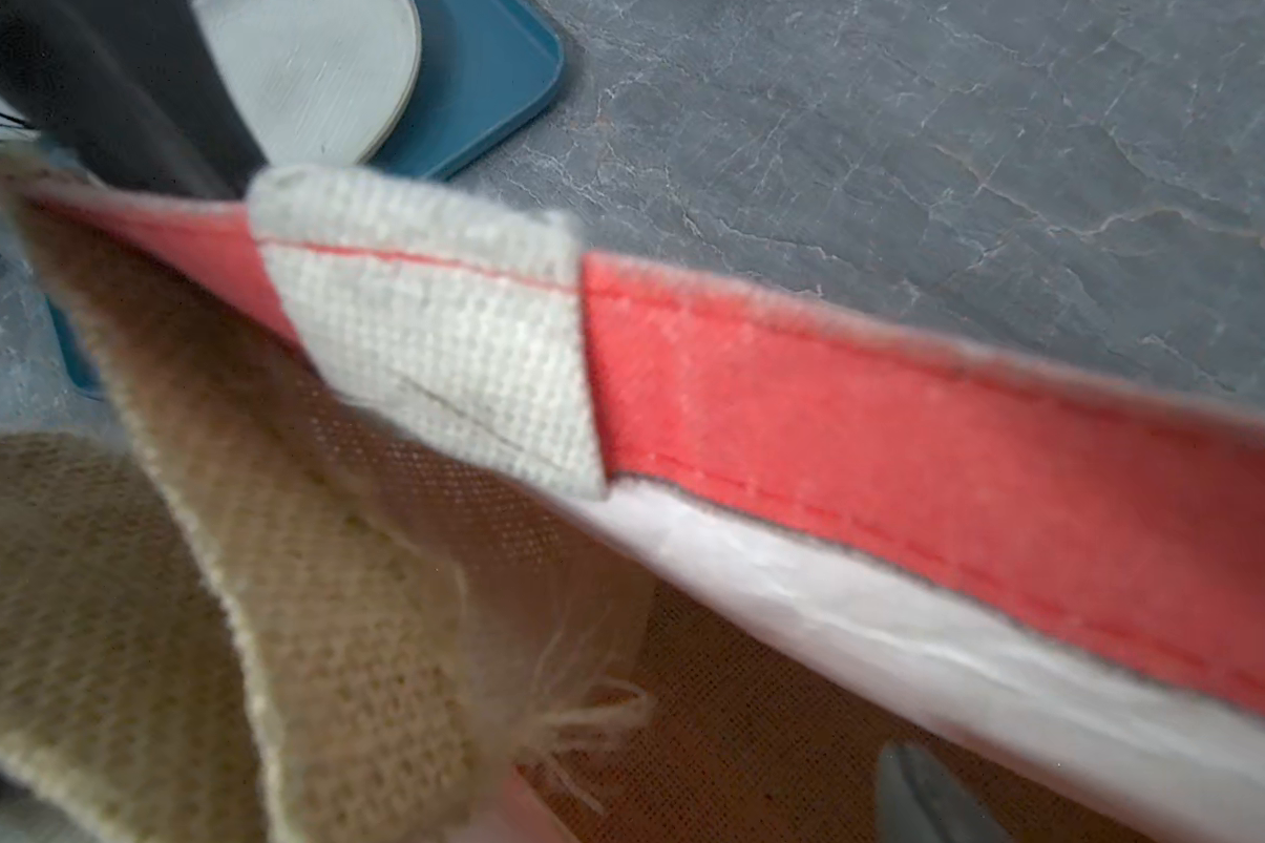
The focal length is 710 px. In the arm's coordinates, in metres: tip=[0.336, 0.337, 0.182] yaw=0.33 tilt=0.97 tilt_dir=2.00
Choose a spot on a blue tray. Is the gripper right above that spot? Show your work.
Blue tray: pixel (490, 67)
Where the gripper would land: (717, 790)
Offset right in the image ≈ -0.114 m
Offset up in the image ≈ 0.342 m
Image right, in the arm's axes = (cos(yaw), sin(yaw)) = (cos(0.33), sin(0.33)) = (0.946, 0.324)
Image up, in the arm's axes = (-sin(yaw), cos(yaw)) = (-0.324, 0.946)
Move = offset right × image right + offset up × image up = -0.114 × (0.946, 0.324) + 0.342 × (-0.324, 0.946) = (-0.219, 0.287) m
Goal = tip + move = (0.336, 0.337) + (-0.219, 0.287) = (0.117, 0.624) m
Distance to move = √((-0.219)² + 0.287²) = 0.361 m
Lined up (within 0.02 m)? 0.361 ≥ 0.02, so no
